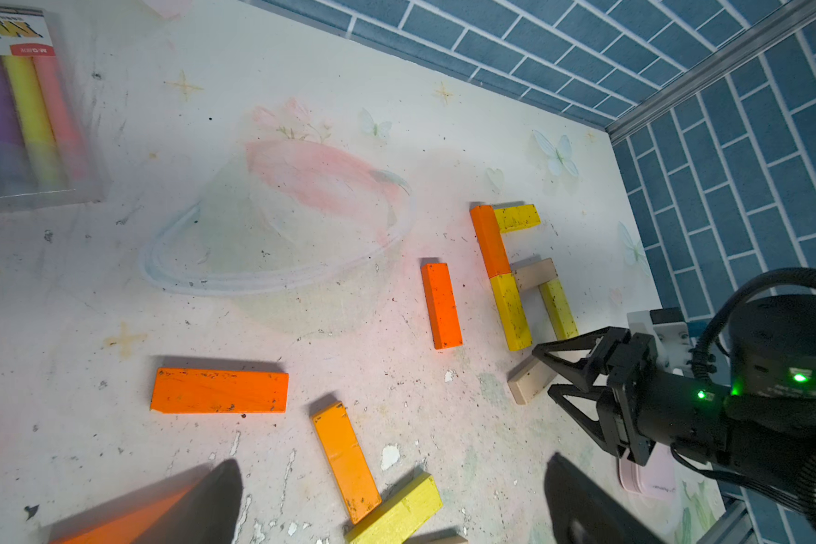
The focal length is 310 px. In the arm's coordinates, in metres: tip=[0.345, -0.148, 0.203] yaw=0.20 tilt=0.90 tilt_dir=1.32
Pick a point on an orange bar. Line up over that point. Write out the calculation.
Orange bar: pixel (489, 239)
Going straight down, the gripper lands at: (282, 418)
Error right in the picture ≈ 0.227 m
Error up in the picture ≈ 0.190 m
Picture right, in the arm's axes = (cos(yaw), sin(yaw)) = (cos(0.20), sin(0.20)) = (0.980, 0.199)
Picture up, in the arm's axes = (-sin(yaw), cos(yaw)) = (-0.199, 0.980)
Move = error right × picture right + error up × picture up = 0.227 × (0.980, 0.199) + 0.190 × (-0.199, 0.980) = (0.185, 0.231) m
New position = tip + move = (0.345, -0.148) + (0.185, 0.231) = (0.530, 0.083) m
Length of the move = √(0.185² + 0.231²) = 0.296 m
Lined up already (within 0.02 m)? 0.296 ≥ 0.02, so no
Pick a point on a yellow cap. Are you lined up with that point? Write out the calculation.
Yellow cap: pixel (515, 217)
Going straight down, the gripper lands at: (282, 418)
Error right in the picture ≈ 0.280 m
Error up in the picture ≈ 0.231 m
Picture right, in the arm's axes = (cos(yaw), sin(yaw)) = (cos(0.20), sin(0.20)) = (0.980, 0.199)
Picture up, in the arm's axes = (-sin(yaw), cos(yaw)) = (-0.199, 0.980)
Move = error right × picture right + error up × picture up = 0.280 × (0.980, 0.199) + 0.231 × (-0.199, 0.980) = (0.228, 0.282) m
New position = tip + move = (0.345, -0.148) + (0.228, 0.282) = (0.573, 0.134) m
Length of the move = √(0.228² + 0.282²) = 0.363 m
Lined up (within 0.02 m)? 0.363 ≥ 0.02, so no
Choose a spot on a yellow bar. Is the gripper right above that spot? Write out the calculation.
Yellow bar: pixel (510, 311)
Going straight down, the gripper lands at: (282, 418)
Error right in the picture ≈ 0.254 m
Error up in the picture ≈ 0.106 m
Picture right, in the arm's axes = (cos(yaw), sin(yaw)) = (cos(0.20), sin(0.20)) = (0.980, 0.199)
Picture up, in the arm's axes = (-sin(yaw), cos(yaw)) = (-0.199, 0.980)
Move = error right × picture right + error up × picture up = 0.254 × (0.980, 0.199) + 0.106 × (-0.199, 0.980) = (0.228, 0.154) m
New position = tip + move = (0.345, -0.148) + (0.228, 0.154) = (0.573, 0.006) m
Length of the move = √(0.228² + 0.154²) = 0.275 m
Lined up (within 0.02 m)? 0.275 ≥ 0.02, so no
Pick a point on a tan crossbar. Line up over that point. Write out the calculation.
Tan crossbar: pixel (534, 275)
Going straight down, the gripper lands at: (282, 418)
Error right in the picture ≈ 0.308 m
Error up in the picture ≈ 0.158 m
Picture right, in the arm's axes = (cos(yaw), sin(yaw)) = (cos(0.20), sin(0.20)) = (0.980, 0.199)
Picture up, in the arm's axes = (-sin(yaw), cos(yaw)) = (-0.199, 0.980)
Move = error right × picture right + error up × picture up = 0.308 × (0.980, 0.199) + 0.158 × (-0.199, 0.980) = (0.270, 0.216) m
New position = tip + move = (0.345, -0.148) + (0.270, 0.216) = (0.615, 0.068) m
Length of the move = √(0.270² + 0.216²) = 0.346 m
Lined up already (within 0.02 m)? 0.346 ≥ 0.02, so no
